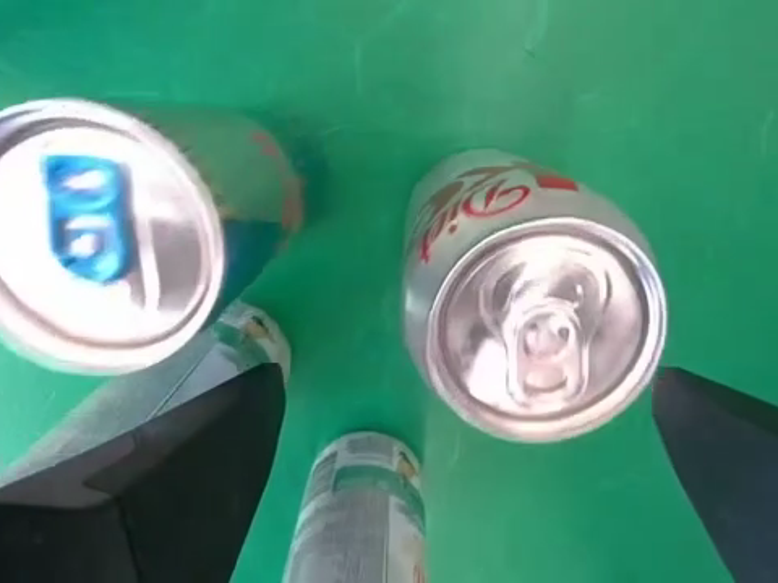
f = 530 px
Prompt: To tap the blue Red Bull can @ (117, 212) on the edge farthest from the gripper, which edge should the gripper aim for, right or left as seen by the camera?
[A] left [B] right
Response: A

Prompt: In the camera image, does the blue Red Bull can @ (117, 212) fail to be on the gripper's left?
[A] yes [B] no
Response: B

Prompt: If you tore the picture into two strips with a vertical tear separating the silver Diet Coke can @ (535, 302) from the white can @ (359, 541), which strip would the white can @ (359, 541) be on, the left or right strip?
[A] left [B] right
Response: A

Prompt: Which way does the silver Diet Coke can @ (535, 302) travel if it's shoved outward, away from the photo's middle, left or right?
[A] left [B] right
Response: B

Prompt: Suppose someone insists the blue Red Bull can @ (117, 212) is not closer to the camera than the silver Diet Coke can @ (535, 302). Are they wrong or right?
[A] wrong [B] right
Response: A

